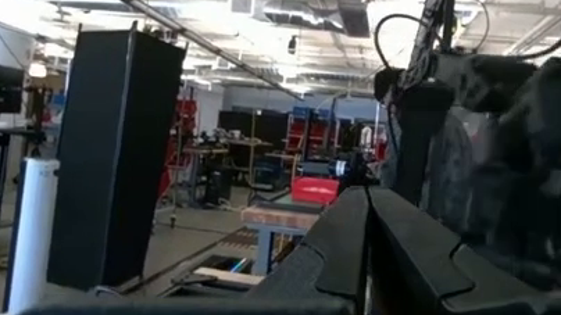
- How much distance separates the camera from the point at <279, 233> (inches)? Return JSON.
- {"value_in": 73.2}
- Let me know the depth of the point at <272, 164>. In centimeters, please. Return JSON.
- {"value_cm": 548.5}
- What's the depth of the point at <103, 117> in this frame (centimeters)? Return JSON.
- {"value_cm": 306.9}
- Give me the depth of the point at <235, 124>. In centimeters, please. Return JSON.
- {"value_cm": 565.9}
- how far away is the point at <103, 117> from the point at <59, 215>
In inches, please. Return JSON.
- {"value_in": 28.5}
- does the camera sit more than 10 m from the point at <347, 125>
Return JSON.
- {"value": false}
